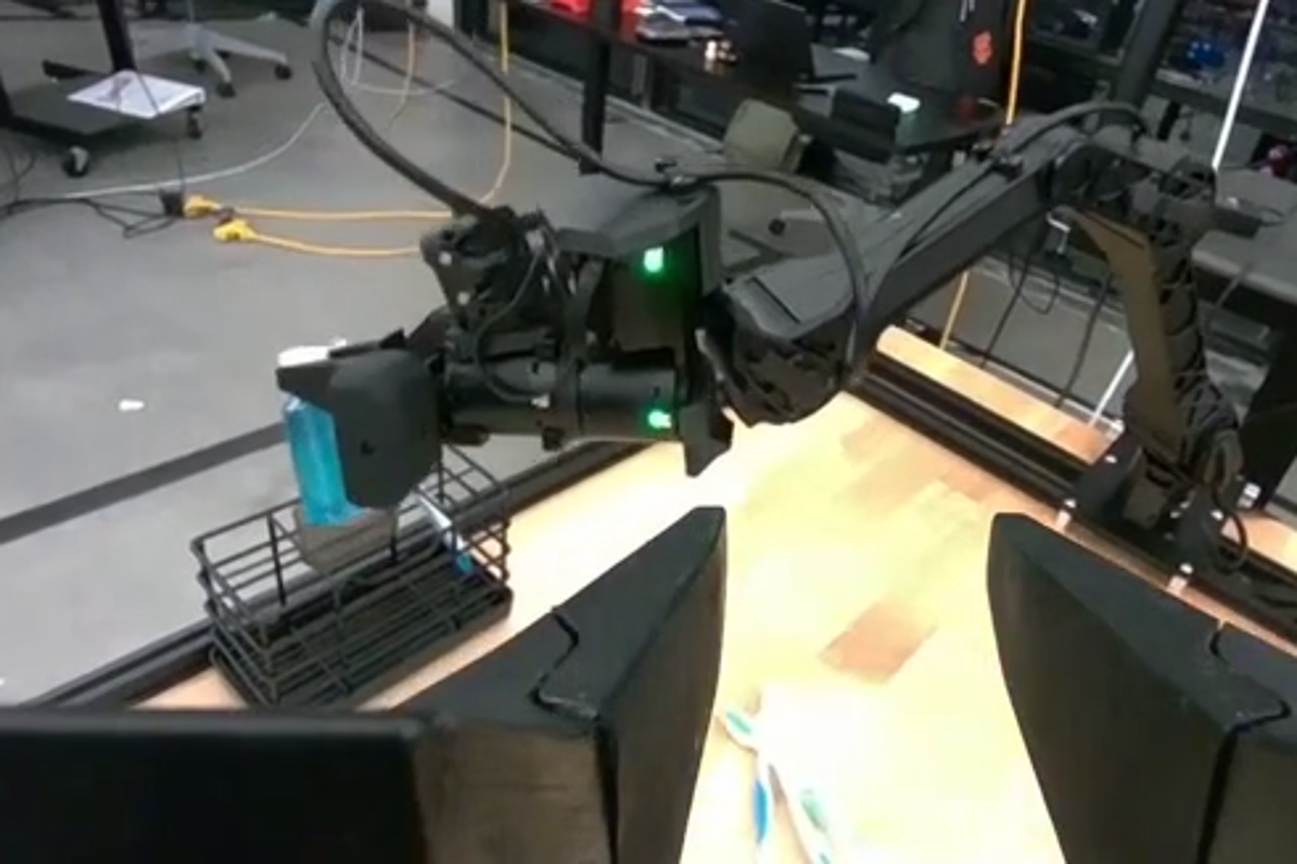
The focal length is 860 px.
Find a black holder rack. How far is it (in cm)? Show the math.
Position in the image: (336, 603)
Endpoints: (211, 637), (509, 545)
Span in the image = √((509 − 211)² + (637 − 545)²) = 312 px
Real span ≈ 18.8 cm
Distance = focal length × real span / span in the image = 860 × 18.8 / 312 = 51.8 cm
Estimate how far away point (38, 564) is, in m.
1.519
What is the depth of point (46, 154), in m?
2.791
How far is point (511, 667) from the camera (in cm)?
6.4
